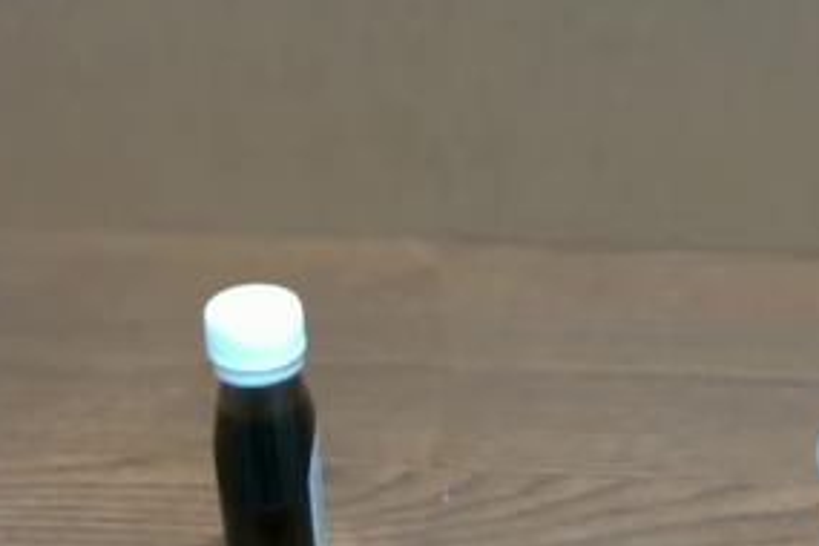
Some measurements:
Q1. Quick check: is the white cap @ column 251, row 311 too wide for fingers that open to 2.2 inches?
A1. no

Q2. Say right or left: which way should the white cap @ column 251, row 311 move to be centred horizontally in this photo?
A2. right

Q3. what's the camera-frame offset from the bottle @ column 265, row 441 to the white cap @ column 251, row 311 (left/right, up/down, forward/back)? (Unit: inches) Use signs: + is right and up and forward.
A3. (-0.1, 1.6, -0.2)

